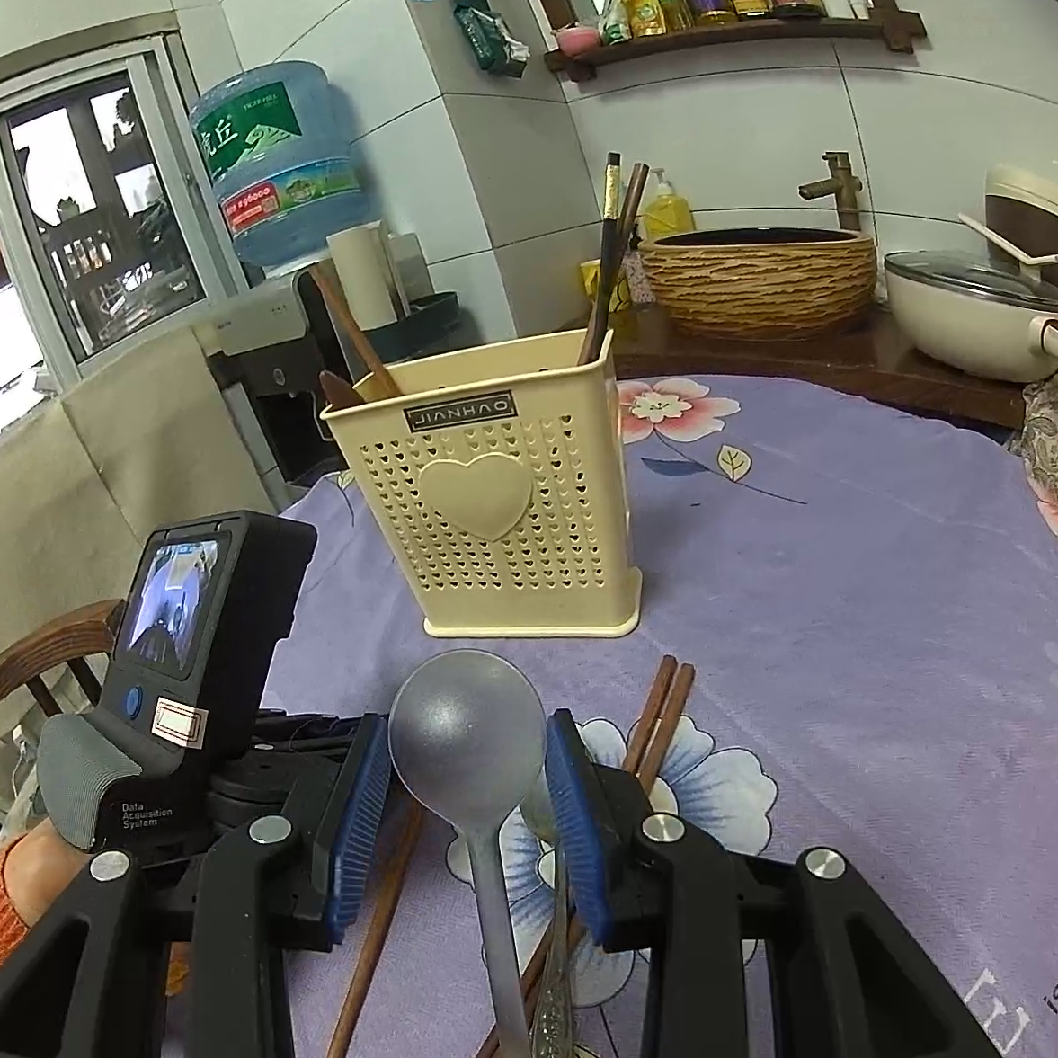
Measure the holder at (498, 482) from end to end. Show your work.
Physical size ~ 16.7 cm
Edges: (462, 352), (500, 635)
Apparent size = sqrt((500 - 462)**2 + (635 - 352)**2) = 286 px
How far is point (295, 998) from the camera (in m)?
0.18
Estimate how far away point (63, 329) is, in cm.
74.3
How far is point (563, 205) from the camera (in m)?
0.90
